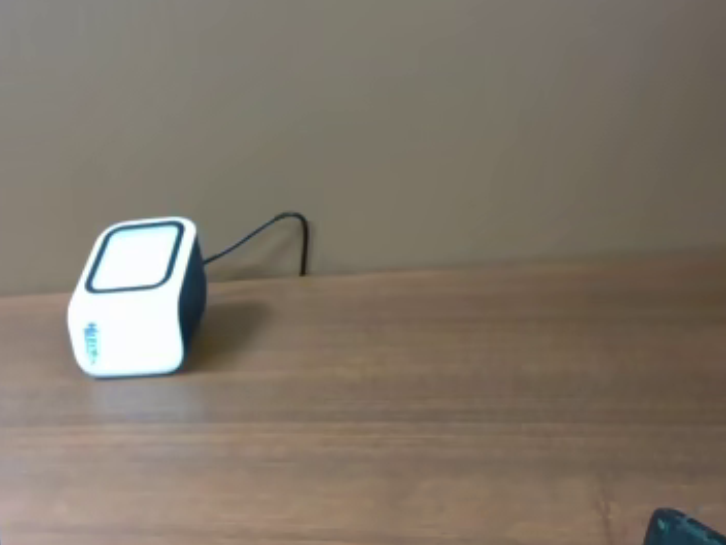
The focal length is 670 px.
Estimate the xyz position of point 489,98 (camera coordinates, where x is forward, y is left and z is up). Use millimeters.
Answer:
(568, -104, 144)

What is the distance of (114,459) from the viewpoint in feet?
1.358

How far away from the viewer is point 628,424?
1.301 ft

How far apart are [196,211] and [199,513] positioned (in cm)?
34.0

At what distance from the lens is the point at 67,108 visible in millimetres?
601

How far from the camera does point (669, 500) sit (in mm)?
340

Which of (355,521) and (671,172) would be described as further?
(671,172)

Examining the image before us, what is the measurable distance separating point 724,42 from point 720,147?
8.3cm

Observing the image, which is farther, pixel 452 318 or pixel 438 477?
pixel 452 318

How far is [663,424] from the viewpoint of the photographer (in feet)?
1.292

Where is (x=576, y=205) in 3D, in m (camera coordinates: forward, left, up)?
(0.602, -0.186, 0.058)

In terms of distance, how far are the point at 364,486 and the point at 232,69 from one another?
375 millimetres

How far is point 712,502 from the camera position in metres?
0.336

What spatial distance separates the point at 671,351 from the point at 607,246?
0.172 meters

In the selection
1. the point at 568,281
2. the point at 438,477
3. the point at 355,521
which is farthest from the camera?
the point at 568,281

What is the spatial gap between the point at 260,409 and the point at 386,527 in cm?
14.1

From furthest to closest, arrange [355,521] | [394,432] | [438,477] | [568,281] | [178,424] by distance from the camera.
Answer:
[568,281]
[178,424]
[394,432]
[438,477]
[355,521]

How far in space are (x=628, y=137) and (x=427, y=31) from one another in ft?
0.616

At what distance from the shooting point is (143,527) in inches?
13.98

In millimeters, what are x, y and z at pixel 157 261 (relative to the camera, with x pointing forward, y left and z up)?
(520, 163, 9)

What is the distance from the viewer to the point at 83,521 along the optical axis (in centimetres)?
36.4

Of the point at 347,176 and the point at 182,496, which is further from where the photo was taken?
the point at 347,176

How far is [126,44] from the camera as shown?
0.571m
